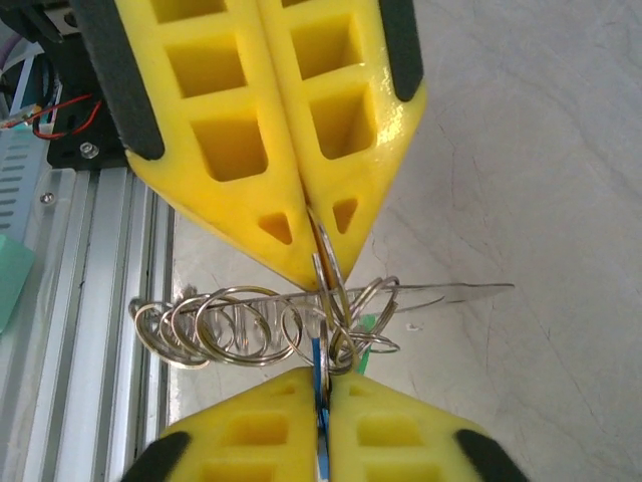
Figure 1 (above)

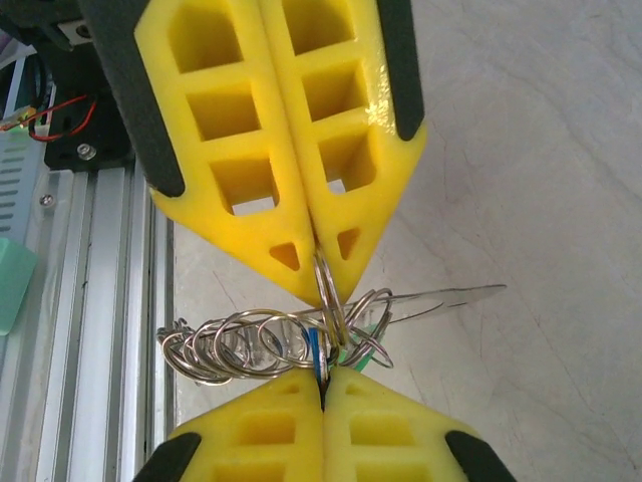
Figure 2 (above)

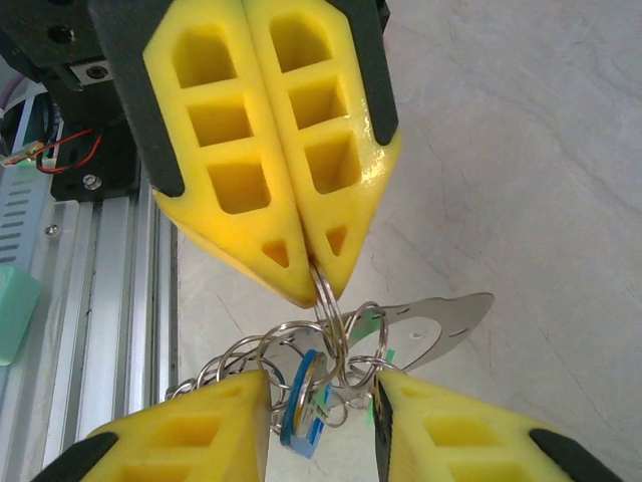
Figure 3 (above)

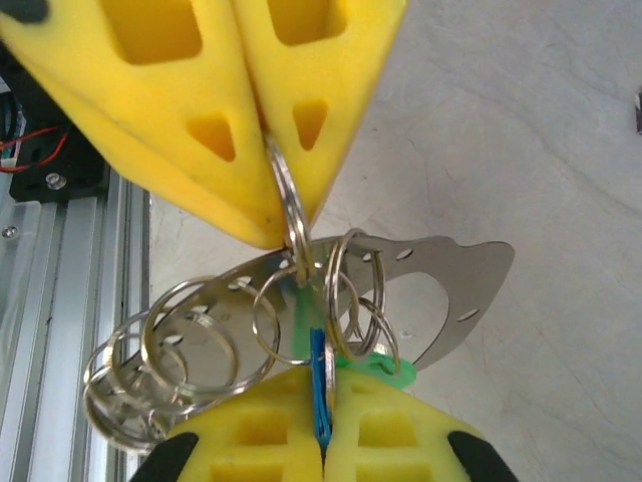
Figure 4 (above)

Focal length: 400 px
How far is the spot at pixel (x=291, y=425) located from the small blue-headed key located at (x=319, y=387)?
~0.8 cm

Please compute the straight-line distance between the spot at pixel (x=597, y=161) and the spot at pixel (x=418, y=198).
~17.6 cm

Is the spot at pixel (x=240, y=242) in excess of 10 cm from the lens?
yes

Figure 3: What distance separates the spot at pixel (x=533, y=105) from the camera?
~39.0 cm

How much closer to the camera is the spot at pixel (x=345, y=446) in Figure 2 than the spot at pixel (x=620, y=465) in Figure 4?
16.1 cm

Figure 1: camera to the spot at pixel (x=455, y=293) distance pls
~27.8 cm

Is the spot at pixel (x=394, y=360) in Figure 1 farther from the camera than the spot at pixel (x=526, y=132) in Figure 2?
no

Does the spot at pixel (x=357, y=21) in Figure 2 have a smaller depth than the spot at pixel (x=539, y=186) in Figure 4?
yes

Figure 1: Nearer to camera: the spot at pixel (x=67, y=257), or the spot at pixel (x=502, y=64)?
the spot at pixel (x=67, y=257)

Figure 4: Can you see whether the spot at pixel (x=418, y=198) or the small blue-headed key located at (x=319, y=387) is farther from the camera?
the spot at pixel (x=418, y=198)

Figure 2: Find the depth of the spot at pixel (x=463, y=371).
~26.3 cm

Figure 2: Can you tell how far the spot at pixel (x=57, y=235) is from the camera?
~29.8 cm

